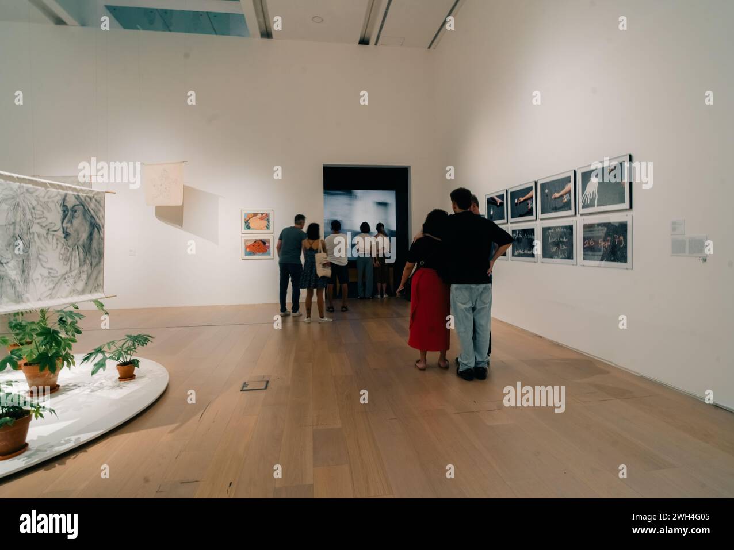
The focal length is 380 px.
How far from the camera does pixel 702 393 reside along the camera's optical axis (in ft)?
9.64

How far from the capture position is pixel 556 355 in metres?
4.28

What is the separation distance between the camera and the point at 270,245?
874 centimetres

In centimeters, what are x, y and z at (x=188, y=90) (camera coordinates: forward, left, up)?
(844, 402, 415)

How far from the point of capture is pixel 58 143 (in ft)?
26.6

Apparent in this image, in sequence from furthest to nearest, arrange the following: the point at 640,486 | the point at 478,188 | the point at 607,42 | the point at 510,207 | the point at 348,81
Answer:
the point at 348,81 > the point at 478,188 > the point at 510,207 > the point at 607,42 > the point at 640,486

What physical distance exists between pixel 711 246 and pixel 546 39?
11.3 ft

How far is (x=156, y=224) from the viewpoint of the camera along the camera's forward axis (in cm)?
841

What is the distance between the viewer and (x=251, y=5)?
7.34m

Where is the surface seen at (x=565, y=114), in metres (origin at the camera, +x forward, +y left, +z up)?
(4.50, -2.37, 1.92)

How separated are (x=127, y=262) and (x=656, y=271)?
935 cm

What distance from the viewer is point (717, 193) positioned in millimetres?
2795

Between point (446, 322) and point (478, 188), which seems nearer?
point (446, 322)

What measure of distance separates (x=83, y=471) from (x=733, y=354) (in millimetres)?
4308

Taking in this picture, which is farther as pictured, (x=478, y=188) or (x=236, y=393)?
(x=478, y=188)

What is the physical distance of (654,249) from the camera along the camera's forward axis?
334 cm

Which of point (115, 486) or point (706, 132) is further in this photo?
point (706, 132)

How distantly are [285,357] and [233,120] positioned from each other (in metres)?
6.50

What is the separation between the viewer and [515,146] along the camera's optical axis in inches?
224

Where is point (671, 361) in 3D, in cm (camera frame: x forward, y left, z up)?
(319, -257, -73)

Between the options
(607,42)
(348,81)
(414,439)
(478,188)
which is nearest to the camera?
(414,439)

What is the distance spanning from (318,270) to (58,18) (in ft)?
26.2

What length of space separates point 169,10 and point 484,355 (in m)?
9.30
